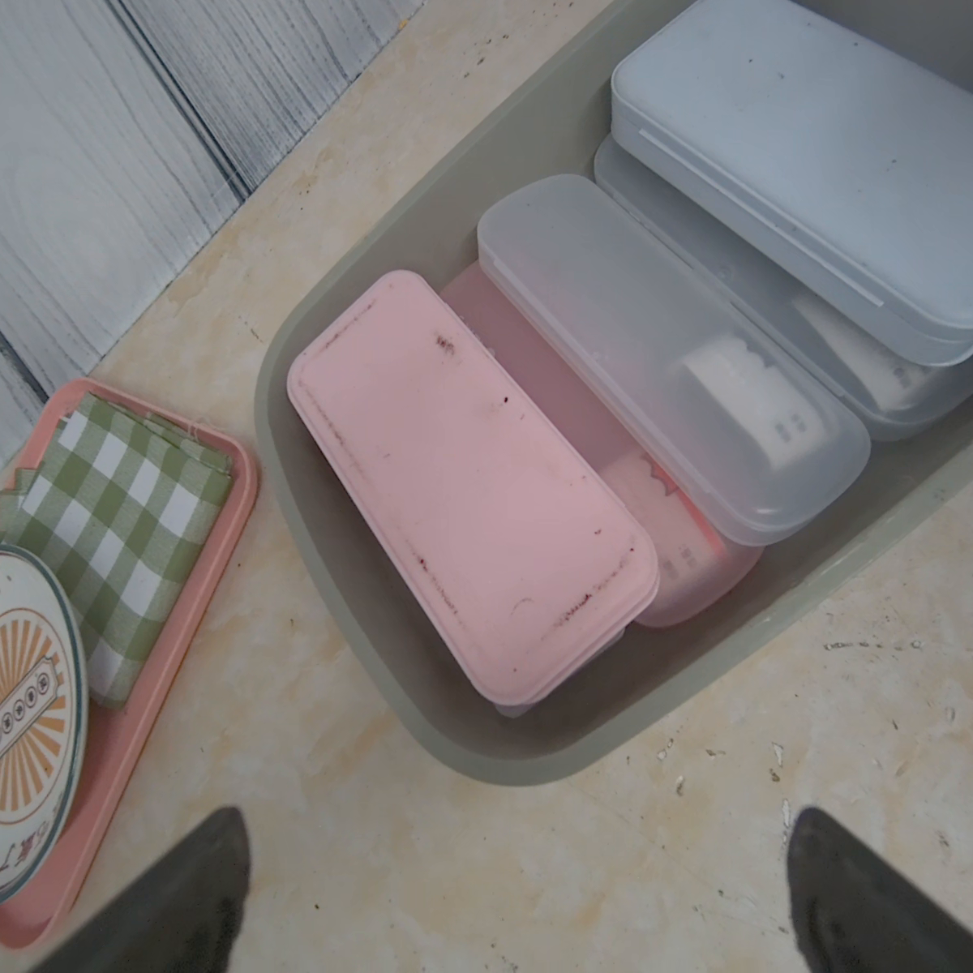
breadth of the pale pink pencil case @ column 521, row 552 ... 9 centimetres
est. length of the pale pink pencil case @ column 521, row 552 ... 20 centimetres
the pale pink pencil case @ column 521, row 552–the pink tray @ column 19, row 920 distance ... 37 centimetres
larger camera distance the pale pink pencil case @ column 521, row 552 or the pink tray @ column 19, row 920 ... The pink tray
